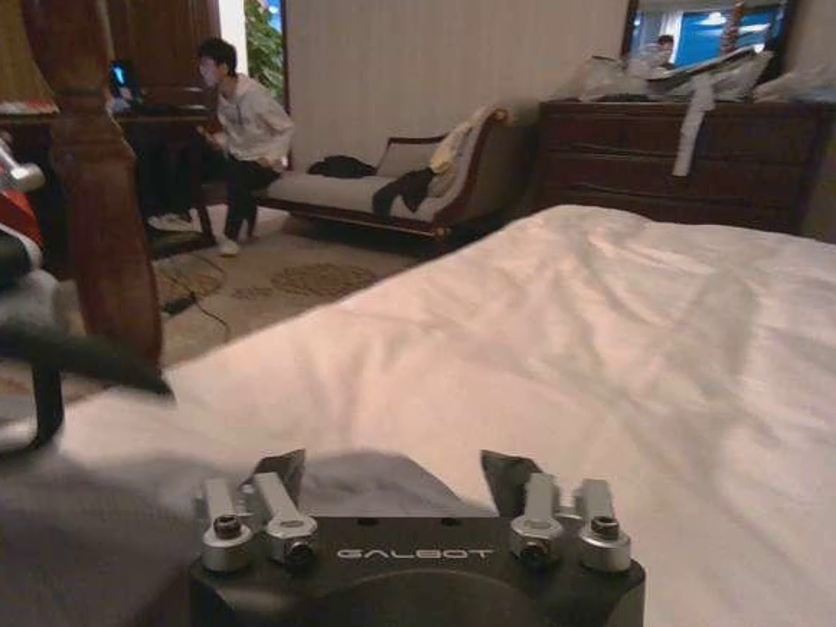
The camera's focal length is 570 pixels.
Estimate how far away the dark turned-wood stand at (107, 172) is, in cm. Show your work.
True size ~ 8.1 cm
Endpoints: (61, 181), (133, 167)
Size in pixels = sqrt((133 - 61)**2 + (181 - 167)**2) = 73 px
Depth = focal length * true size / size in pixels = 570 * 8.1 / 73 = 63.2 cm
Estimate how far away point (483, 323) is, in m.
0.70
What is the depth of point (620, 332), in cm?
67.9
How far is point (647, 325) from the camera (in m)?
0.70
